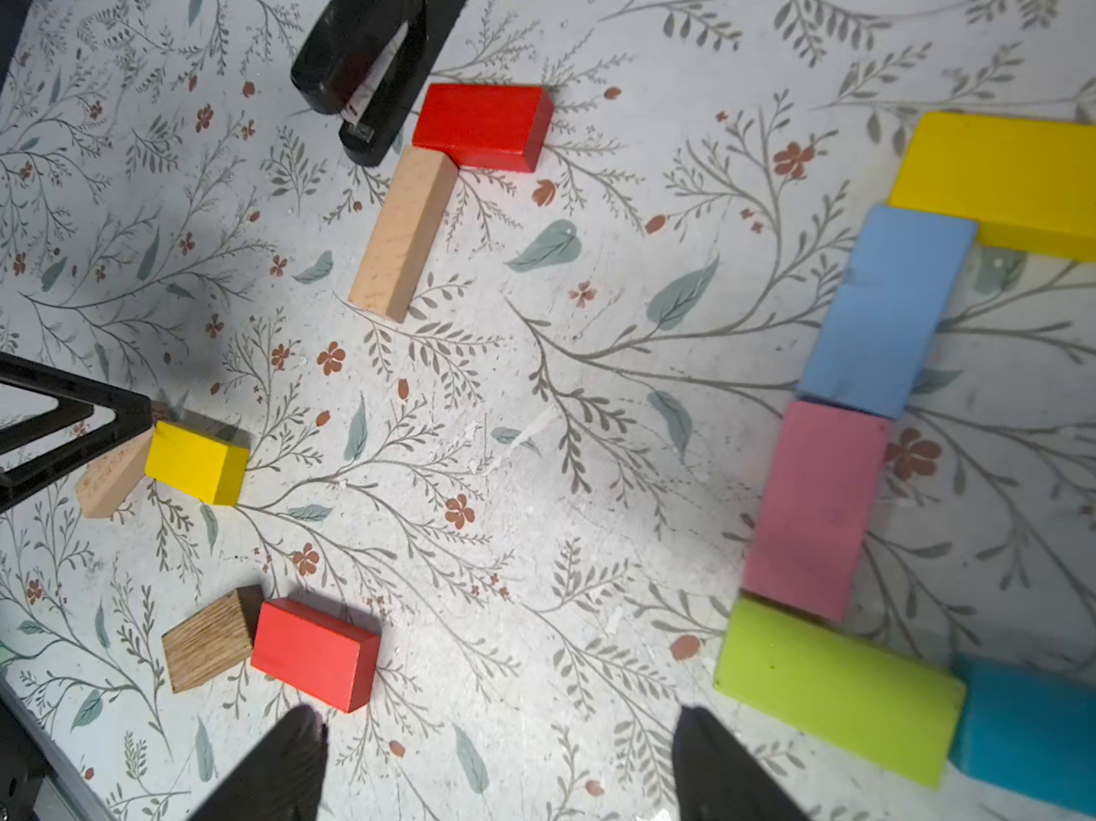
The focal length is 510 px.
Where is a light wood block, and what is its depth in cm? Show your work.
Location: (425, 176)
Endpoints: (377, 221), (433, 242)
Apparent span = √((433 − 377)² + (242 − 221)²) = 60 px
Physical span ≈ 2.8 cm
Depth = focal length × physical span / apparent span = 510 × 2.8 / 60 = 23.8 cm
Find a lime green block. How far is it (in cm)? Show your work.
Location: (832, 685)
Endpoints: (820, 737), (858, 638)
Apparent span = √((858 − 820)² + (737 − 638)²) = 106 px
Physical span ≈ 3.0 cm
Depth = focal length × physical span / apparent span = 510 × 3.0 / 106 = 14.4 cm
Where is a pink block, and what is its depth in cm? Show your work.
Location: (832, 443)
Endpoints: (791, 606), (842, 409)
Apparent span = √((842 − 791)² + (606 − 409)²) = 203 px
Physical span ≈ 6.0 cm
Depth = focal length × physical span / apparent span = 510 × 6.0 / 203 = 15.1 cm
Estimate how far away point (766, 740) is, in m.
0.173
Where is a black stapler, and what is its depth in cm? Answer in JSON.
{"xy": [358, 23], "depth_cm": 22.6}
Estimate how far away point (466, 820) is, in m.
0.209
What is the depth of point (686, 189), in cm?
20.5
